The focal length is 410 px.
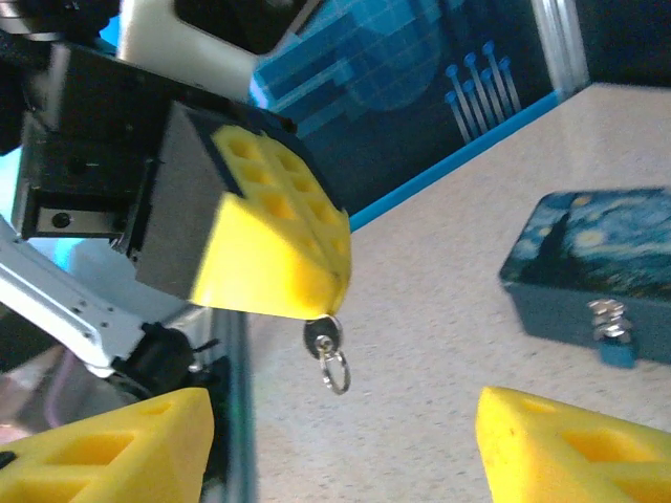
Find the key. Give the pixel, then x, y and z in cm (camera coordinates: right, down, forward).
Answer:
[324, 337], at (-0.4, 2.4, 11.8)

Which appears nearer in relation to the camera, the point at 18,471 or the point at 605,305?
the point at 18,471

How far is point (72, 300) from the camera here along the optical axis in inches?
16.18

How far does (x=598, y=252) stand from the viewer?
327 millimetres

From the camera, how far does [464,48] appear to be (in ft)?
2.31

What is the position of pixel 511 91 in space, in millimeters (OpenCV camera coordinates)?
(323, -304, 755)

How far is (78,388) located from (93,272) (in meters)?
0.20

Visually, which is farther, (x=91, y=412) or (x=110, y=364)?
(x=91, y=412)

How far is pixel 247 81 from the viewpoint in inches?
6.21

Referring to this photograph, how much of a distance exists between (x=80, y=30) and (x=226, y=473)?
16.85 inches

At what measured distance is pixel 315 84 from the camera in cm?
67.9

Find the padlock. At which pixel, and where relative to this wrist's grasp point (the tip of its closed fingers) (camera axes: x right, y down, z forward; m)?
(608, 328), offset (0.207, 0.021, 0.219)

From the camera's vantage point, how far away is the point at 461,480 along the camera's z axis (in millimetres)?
320

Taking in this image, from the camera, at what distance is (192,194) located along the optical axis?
11.5 cm

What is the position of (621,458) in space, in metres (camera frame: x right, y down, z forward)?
(0.047, 0.034, 0.067)

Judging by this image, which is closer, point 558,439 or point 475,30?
point 558,439

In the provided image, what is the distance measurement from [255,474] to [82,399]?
1.208 feet

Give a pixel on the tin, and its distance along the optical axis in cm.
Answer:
(567,262), 33.4 cm

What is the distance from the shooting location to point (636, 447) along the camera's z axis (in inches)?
2.54

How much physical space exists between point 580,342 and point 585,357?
0.044ft
